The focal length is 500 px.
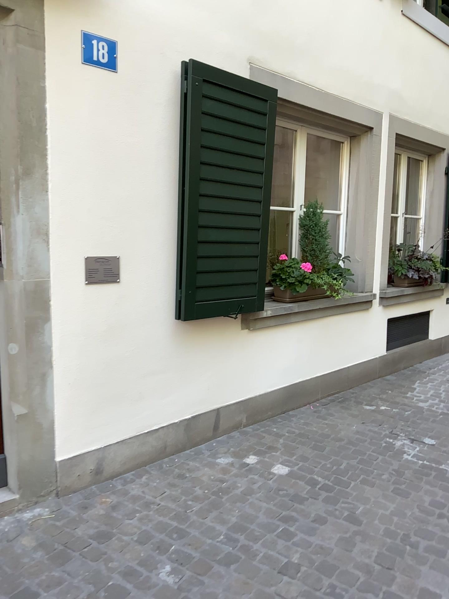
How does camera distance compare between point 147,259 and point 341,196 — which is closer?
point 147,259

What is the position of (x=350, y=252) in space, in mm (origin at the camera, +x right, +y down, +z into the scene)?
(1229, -441, 4895)

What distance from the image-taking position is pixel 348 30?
4.15 metres

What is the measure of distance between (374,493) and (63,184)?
237 cm

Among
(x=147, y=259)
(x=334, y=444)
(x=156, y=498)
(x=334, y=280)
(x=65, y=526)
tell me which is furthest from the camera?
(x=334, y=280)

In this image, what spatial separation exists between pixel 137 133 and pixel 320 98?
187 cm

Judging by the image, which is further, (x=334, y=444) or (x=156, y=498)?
(x=334, y=444)

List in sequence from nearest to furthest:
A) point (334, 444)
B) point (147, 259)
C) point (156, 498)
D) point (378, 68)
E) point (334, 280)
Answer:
point (156, 498)
point (147, 259)
point (334, 444)
point (334, 280)
point (378, 68)

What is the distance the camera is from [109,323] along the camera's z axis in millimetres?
2779

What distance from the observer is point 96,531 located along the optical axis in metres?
2.37

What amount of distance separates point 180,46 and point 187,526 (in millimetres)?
2623

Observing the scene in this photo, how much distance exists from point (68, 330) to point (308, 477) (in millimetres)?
1634

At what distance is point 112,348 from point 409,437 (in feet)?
7.27

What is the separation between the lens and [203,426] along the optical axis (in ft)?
11.1

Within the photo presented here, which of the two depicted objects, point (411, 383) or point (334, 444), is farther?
point (411, 383)

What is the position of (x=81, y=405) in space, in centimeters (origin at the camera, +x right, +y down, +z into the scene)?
(-78, 58, 270)

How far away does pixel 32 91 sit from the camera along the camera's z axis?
2359mm

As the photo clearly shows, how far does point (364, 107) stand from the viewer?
4449 millimetres

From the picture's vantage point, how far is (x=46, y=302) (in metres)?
2.51

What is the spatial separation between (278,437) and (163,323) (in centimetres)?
119

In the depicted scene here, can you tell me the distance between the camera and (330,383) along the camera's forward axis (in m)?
4.42

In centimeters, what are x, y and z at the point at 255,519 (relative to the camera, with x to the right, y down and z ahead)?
(15, 111, 251)

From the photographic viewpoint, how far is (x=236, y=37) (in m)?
3.24
